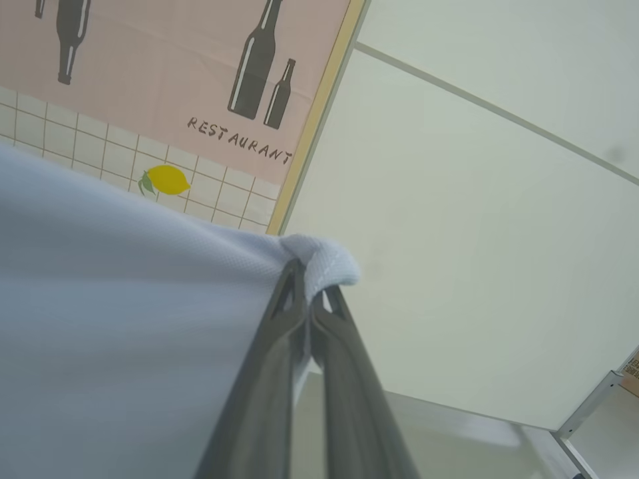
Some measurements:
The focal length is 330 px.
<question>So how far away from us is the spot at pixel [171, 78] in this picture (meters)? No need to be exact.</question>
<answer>Around 0.49 meters</answer>
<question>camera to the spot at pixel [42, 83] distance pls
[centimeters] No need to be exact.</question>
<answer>Around 47 centimeters</answer>
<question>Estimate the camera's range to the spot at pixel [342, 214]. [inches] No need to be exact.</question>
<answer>Around 30 inches</answer>
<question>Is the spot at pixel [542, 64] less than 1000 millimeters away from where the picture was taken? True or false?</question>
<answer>True</answer>
